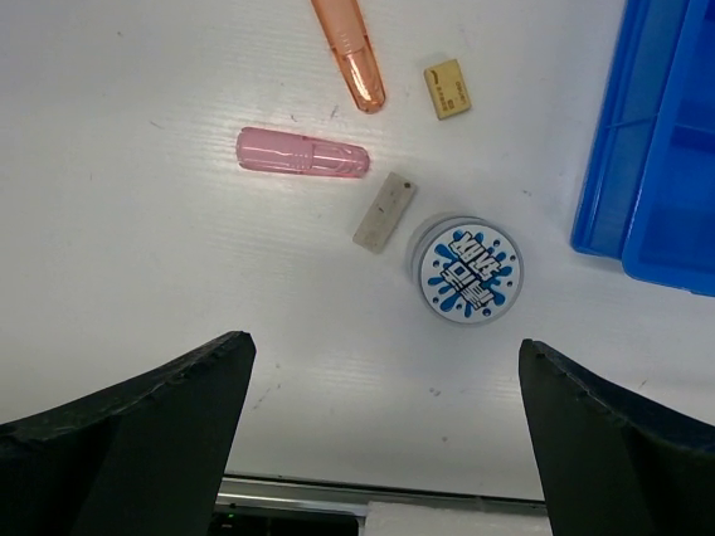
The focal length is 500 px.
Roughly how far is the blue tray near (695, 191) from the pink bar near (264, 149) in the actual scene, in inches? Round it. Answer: Best guess: 12 in.
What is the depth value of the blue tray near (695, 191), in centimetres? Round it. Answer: It's 35 cm away.
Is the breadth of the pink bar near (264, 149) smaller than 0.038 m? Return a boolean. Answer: true
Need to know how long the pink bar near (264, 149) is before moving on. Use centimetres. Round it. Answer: Estimated 8 cm.
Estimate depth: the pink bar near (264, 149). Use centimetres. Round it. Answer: 32 cm from the camera.
